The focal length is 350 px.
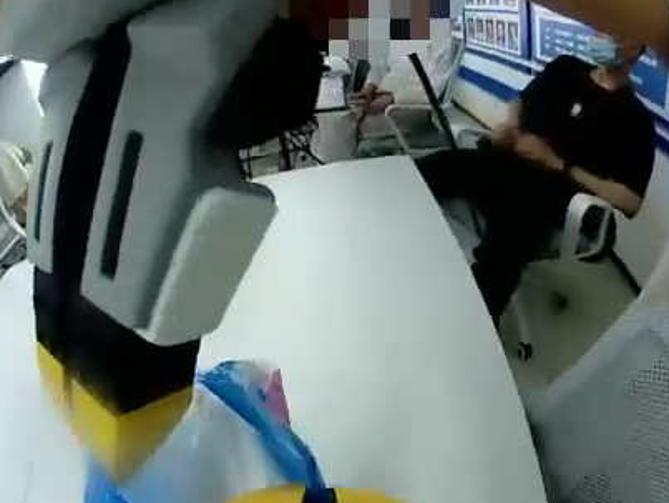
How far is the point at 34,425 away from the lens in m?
0.301

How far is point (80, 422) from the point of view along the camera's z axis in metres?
0.064

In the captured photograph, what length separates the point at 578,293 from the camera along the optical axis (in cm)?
128.9

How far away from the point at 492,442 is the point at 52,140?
0.325 m

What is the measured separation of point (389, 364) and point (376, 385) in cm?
2.7

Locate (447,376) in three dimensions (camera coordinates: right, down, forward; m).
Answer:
(0.105, 0.111, 0.295)

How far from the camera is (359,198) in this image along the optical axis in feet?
1.846

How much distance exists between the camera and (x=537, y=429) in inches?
9.41

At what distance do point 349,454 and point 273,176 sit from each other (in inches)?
21.72

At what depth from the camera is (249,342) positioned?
36.1 centimetres

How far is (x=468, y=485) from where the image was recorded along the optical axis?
0.695ft

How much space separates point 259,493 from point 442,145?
5.621ft

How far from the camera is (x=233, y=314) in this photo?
15.75 inches

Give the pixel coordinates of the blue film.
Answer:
[213,457]

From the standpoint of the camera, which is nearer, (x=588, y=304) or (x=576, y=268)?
(x=588, y=304)

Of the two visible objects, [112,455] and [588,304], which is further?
[588,304]

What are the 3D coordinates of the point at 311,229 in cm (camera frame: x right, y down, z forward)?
(-3.3, -3.2, 51.1)

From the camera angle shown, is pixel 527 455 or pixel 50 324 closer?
pixel 50 324
